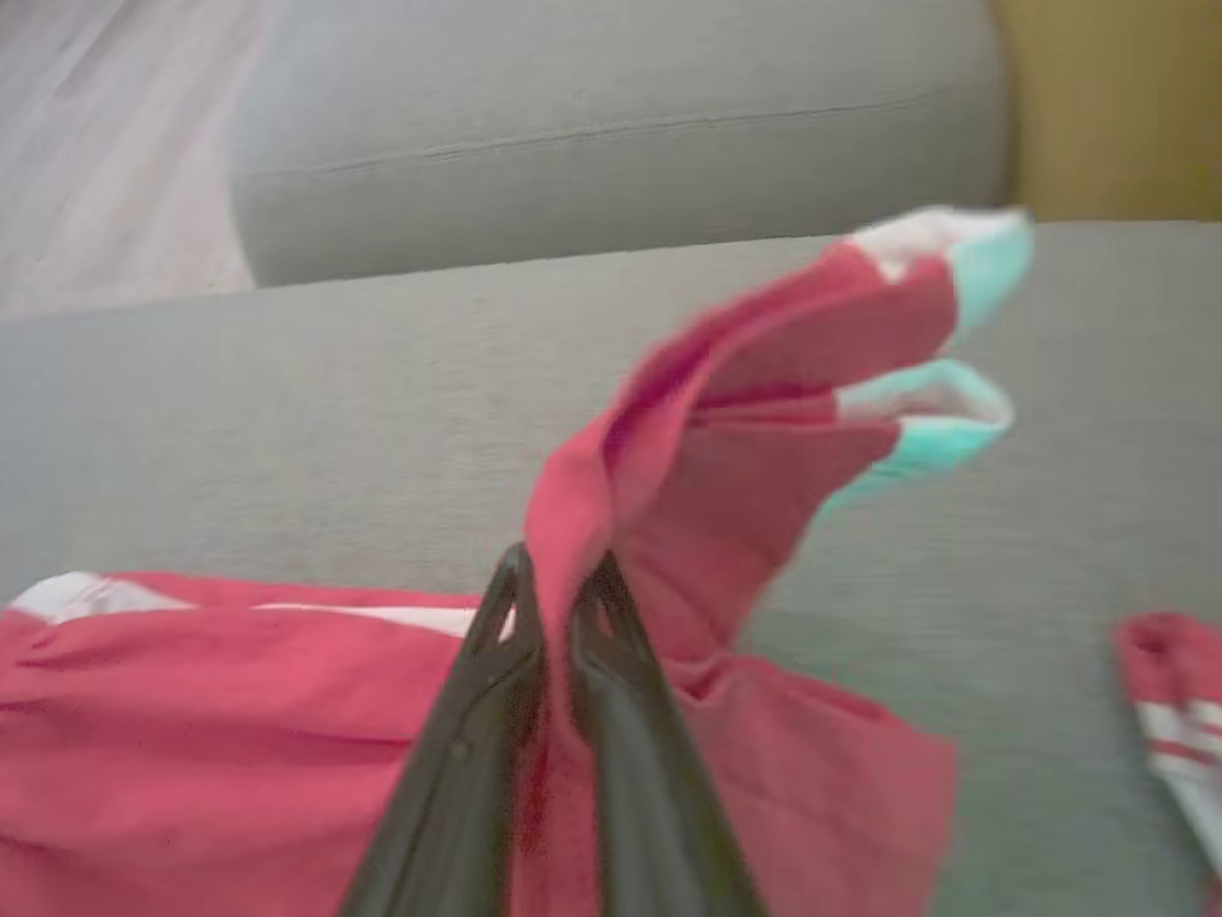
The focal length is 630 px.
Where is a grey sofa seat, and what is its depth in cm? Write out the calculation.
Pixel: (470, 131)
Edge pixels: (229, 148), (1003, 75)
Span in pixels = √((1003 - 229)² + (148 - 75)²) = 777 px
True span ≈ 53.5 cm
Depth = focal length × true span / span in pixels = 630 × 53.5 / 777 = 43.4 cm
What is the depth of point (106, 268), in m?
1.06
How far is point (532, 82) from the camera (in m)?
0.41
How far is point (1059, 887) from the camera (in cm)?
14.9
